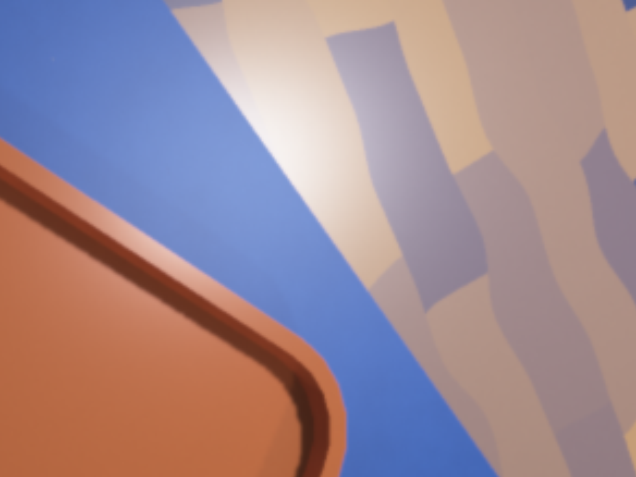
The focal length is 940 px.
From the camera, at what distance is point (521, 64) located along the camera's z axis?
0.410 meters

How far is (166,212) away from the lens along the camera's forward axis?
0.987 ft

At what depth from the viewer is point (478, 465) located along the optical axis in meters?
0.365

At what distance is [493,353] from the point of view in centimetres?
37.9

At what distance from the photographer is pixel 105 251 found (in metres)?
0.283
